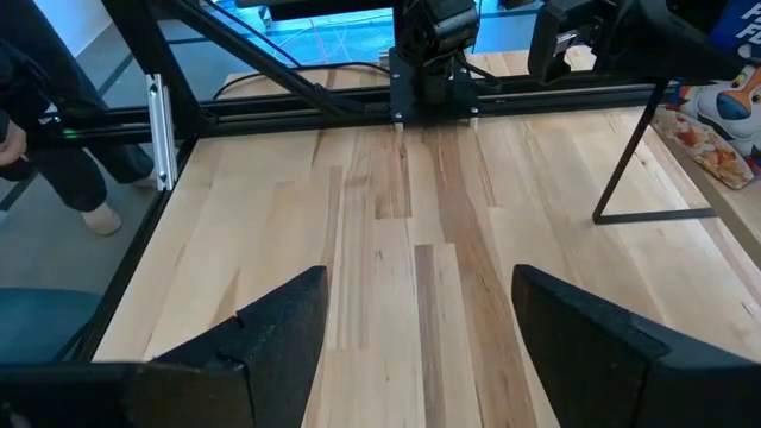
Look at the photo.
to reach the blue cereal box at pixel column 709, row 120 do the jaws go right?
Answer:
yep
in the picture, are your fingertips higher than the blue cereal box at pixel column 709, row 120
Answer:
nope
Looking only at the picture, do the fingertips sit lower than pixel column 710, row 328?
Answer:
nope
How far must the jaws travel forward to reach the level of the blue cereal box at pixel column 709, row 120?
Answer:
0.190 m
